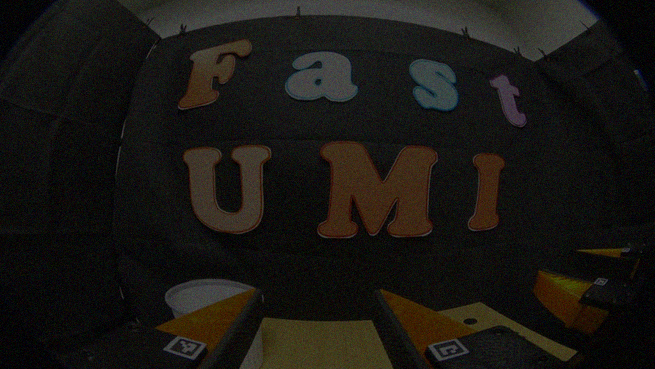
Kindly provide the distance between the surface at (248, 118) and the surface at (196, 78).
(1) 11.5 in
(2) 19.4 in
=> 1
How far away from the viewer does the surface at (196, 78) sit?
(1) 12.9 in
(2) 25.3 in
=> 2
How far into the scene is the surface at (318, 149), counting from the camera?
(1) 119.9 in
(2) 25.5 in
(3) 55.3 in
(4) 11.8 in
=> 2
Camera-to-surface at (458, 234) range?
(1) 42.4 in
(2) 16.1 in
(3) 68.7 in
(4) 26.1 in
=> 4
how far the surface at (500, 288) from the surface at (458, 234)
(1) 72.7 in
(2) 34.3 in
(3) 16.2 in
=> 3
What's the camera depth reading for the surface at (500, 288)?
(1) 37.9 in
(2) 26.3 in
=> 2
